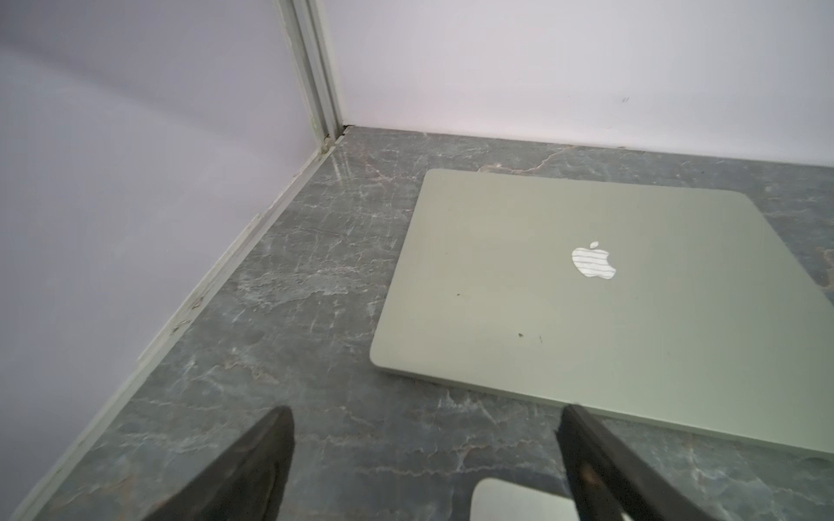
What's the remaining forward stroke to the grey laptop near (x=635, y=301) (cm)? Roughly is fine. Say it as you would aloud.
eleven centimetres
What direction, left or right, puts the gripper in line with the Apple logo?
right
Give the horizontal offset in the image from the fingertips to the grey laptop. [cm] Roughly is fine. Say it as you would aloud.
right: fifteen centimetres
